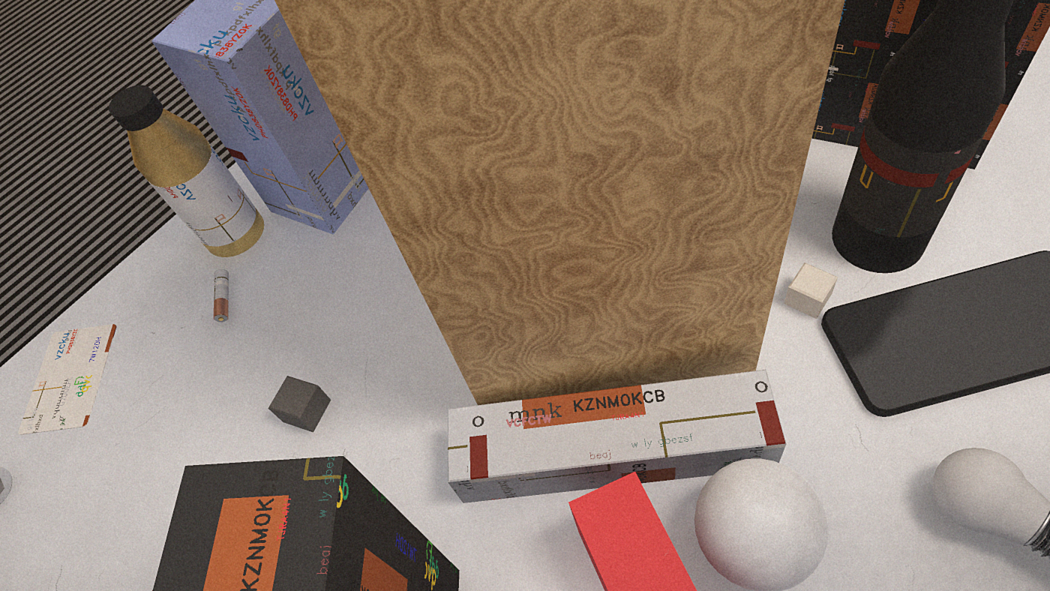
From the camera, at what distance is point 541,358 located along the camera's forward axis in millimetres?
408

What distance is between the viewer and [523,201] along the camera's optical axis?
11.68 inches

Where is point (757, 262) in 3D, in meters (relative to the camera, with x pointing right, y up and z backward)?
(0.115, 0.016, -0.357)

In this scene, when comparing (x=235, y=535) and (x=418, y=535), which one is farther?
(x=418, y=535)

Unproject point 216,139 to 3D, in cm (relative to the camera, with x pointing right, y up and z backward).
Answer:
(-78.2, 39.4, -184.0)

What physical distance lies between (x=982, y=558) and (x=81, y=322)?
2.079 feet

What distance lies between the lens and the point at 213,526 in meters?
0.261

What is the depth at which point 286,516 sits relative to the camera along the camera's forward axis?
0.847 ft

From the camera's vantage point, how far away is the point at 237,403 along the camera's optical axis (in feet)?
1.674

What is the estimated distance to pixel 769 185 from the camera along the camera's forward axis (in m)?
0.310

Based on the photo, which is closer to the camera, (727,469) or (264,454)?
(727,469)

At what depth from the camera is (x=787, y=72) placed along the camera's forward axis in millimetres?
260

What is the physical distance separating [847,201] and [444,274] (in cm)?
28.5

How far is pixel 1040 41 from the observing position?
42.9 centimetres

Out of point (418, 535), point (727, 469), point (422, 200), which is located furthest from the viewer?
point (727, 469)

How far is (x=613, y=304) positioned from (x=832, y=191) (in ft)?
0.830

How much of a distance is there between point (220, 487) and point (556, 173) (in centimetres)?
17.3
